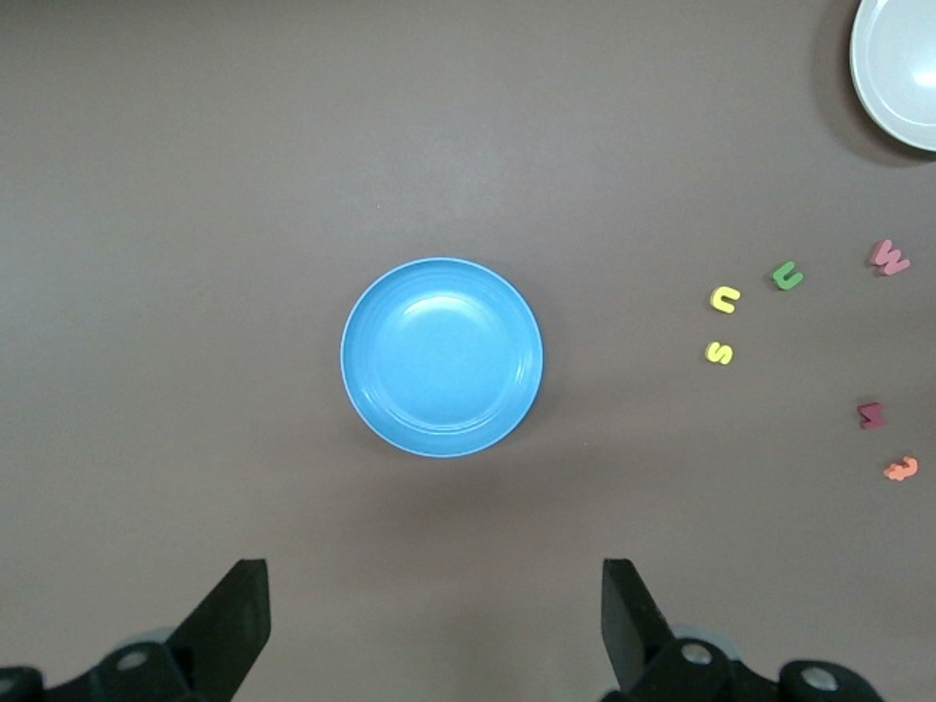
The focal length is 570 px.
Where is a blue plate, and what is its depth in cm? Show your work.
Position in the image: (366, 394)
Edge pixels: (340, 357), (543, 357)
Size in the image = 543 - 340 = 203 px
Actual size ≈ 19.9 cm
Distance = focal length * actual size / size in the image = 570 * 19.9 / 203 = 55.9 cm
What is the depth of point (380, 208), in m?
0.558
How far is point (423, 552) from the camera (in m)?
0.609
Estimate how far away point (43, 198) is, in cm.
56.0
